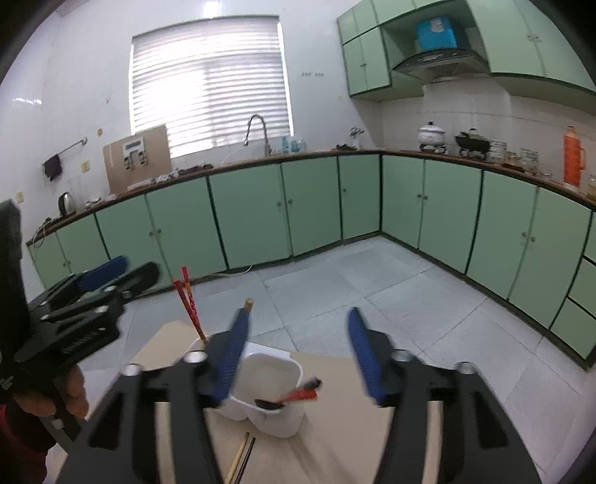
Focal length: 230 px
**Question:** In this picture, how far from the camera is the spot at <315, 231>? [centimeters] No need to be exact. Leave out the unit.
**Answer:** 175

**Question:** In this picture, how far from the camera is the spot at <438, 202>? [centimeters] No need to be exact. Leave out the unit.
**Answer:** 132

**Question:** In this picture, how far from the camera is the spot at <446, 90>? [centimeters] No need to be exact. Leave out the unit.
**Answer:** 128

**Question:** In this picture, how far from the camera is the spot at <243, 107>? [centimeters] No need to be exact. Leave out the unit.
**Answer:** 168

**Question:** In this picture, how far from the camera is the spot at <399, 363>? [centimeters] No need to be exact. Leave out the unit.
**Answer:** 8

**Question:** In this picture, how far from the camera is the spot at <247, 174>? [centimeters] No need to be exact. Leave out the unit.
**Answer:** 140

